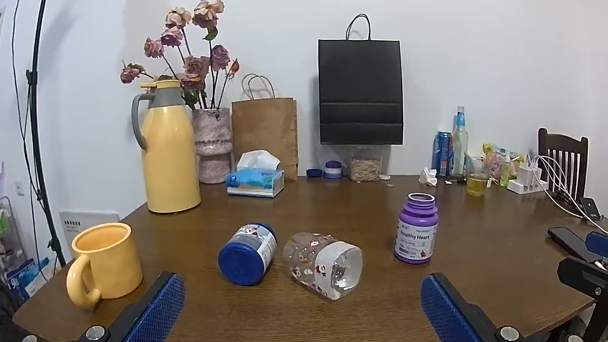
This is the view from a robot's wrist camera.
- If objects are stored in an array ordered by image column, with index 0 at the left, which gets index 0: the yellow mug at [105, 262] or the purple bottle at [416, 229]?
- the yellow mug
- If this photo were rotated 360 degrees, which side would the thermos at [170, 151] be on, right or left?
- left
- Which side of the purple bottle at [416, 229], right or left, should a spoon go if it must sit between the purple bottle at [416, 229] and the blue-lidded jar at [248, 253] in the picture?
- left
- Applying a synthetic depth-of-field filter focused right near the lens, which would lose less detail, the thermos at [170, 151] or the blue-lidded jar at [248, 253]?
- the blue-lidded jar
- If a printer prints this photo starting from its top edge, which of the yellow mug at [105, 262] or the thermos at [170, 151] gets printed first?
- the thermos
